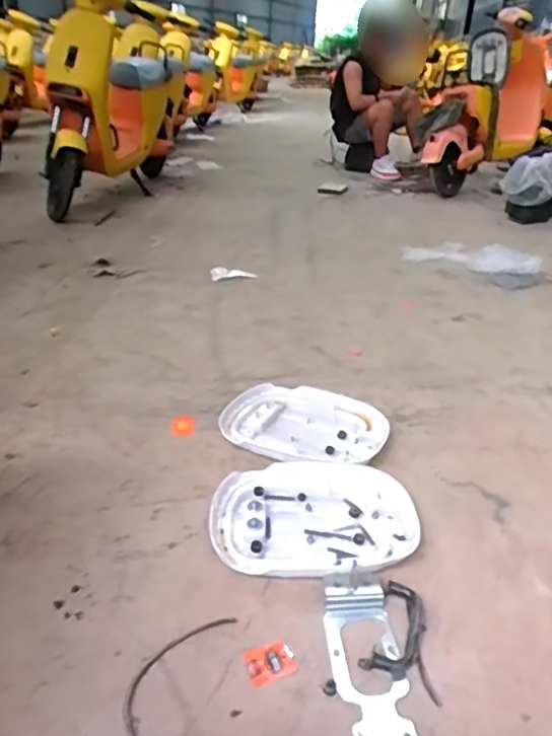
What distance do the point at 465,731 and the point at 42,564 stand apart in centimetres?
65.4

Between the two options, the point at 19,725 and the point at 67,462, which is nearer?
the point at 19,725

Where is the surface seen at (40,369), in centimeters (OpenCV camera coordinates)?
(-55.2, 0.4, 137.6)

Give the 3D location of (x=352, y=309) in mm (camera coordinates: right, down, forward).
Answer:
(239, -182, 1837)

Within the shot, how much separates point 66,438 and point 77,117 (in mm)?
1727

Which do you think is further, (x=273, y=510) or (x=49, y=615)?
(x=273, y=510)

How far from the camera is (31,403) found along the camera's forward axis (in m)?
1.28

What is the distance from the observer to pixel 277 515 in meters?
1.05

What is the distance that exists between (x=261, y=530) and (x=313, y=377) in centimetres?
52.8

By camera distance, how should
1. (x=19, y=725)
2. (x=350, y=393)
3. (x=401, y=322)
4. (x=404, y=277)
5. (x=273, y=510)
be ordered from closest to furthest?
(x=19, y=725), (x=273, y=510), (x=350, y=393), (x=401, y=322), (x=404, y=277)

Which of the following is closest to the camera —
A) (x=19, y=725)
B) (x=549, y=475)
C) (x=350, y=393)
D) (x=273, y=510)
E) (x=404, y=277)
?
(x=19, y=725)

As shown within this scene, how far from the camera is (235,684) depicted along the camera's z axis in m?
0.79

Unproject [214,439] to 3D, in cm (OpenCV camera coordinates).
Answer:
(-13.0, 15.1, 124.4)

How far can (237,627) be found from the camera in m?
0.87

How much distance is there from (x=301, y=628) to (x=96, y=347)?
93.2cm

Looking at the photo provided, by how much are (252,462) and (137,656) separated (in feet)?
1.48

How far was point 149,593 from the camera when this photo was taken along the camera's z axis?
0.91 meters

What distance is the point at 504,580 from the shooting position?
96.7cm

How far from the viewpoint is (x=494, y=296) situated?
6.678 feet

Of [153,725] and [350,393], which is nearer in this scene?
[153,725]

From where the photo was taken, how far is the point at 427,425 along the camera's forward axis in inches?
54.19

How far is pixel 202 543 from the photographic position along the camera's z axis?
39.25 inches

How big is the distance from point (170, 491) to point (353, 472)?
1.177ft
